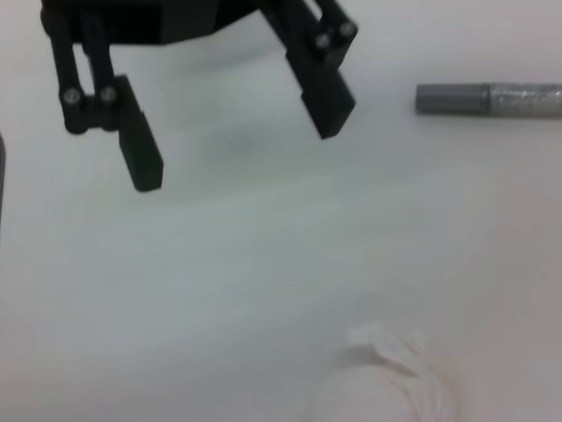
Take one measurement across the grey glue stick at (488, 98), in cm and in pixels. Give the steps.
Actual span ≈ 1.5 cm
Edge pixels: (488, 84), (488, 117)
Span in pixels = 117 − 84 = 33 px
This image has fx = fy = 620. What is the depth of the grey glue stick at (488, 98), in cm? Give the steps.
Distance = focal length × actual span / span in pixels = 620 × 1.5 / 33 = 28.2 cm
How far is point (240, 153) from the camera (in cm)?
31.2
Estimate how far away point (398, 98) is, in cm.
31.0
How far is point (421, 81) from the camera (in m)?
0.313
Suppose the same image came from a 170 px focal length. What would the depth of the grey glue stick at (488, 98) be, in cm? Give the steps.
Distance = focal length × actual span / span in pixels = 170 × 1.5 / 33 = 7.7 cm
